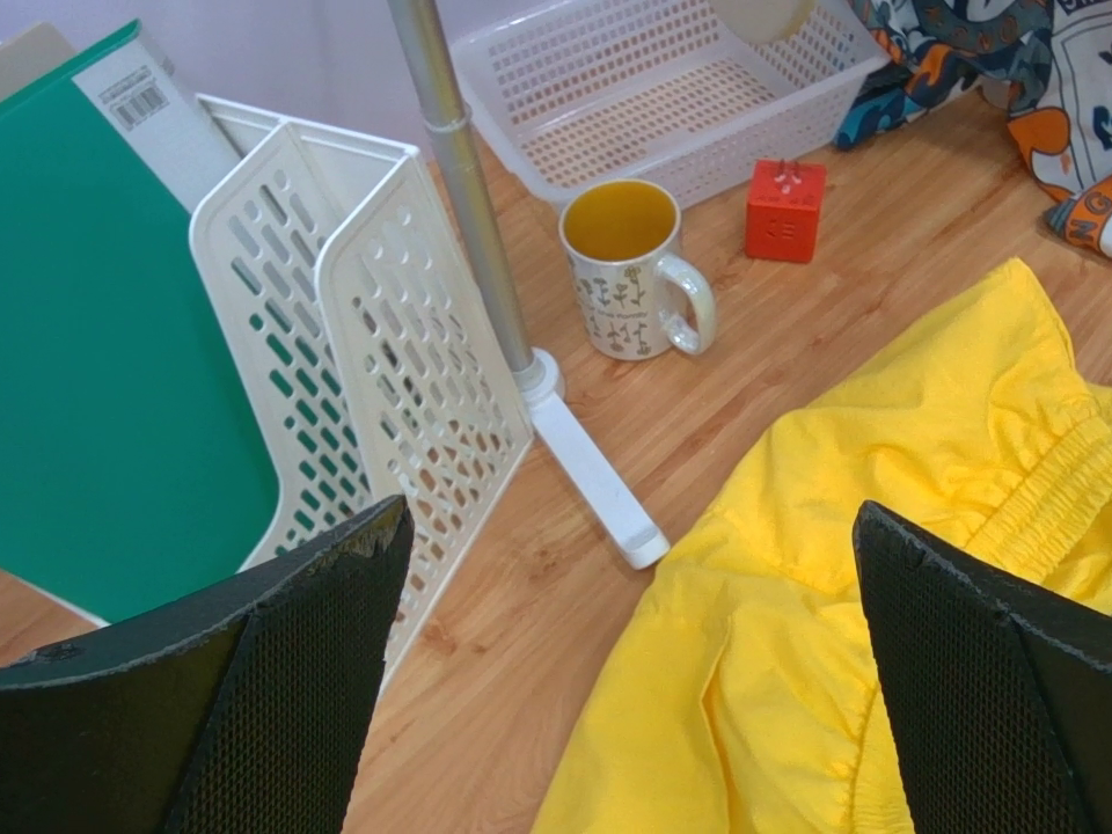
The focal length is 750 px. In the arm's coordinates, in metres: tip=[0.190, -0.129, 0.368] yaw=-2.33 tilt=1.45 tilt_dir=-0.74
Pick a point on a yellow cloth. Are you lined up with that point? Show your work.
Yellow cloth: pixel (1059, 476)
Spot straight below the gripper: (700, 767)
Offset right in the image ≈ 0.234 m
Offset up in the image ≈ 0.168 m
Image right, in the arm's axes = (cos(yaw), sin(yaw)) = (cos(-2.33), sin(-2.33)) = (-0.688, -0.725)
Image up, in the arm's axes = (-sin(yaw), cos(yaw)) = (0.725, -0.688)
Move = offset right × image right + offset up × image up = 0.234 × (-0.688, -0.725) + 0.168 × (0.725, -0.688) = (-0.039, -0.285) m
Target = tip + move = (0.190, -0.129) + (-0.039, -0.285) = (0.151, -0.414) m
Length of the move = √((-0.039)² + (-0.285)²) = 0.288 m
Lined up (within 0.02 m)? 0.288 ≥ 0.02, so no
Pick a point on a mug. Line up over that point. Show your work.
Mug: pixel (637, 279)
Spot straight below the gripper: (700, 767)
Offset right in the image ≈ -0.031 m
Offset up in the image ≈ 0.310 m
Image right, in the arm's axes = (cos(yaw), sin(yaw)) = (cos(-2.33), sin(-2.33)) = (-0.688, -0.725)
Image up, in the arm's axes = (-sin(yaw), cos(yaw)) = (0.725, -0.688)
Move = offset right × image right + offset up × image up = -0.031 × (-0.688, -0.725) + 0.310 × (0.725, -0.688) = (0.246, -0.191) m
Target = tip + move = (0.190, -0.129) + (0.246, -0.191) = (0.436, -0.320) m
Length of the move = √(0.246² + (-0.191)²) = 0.311 m
Lined up to begin with (within 0.02 m)? 0.311 ≥ 0.02, so no
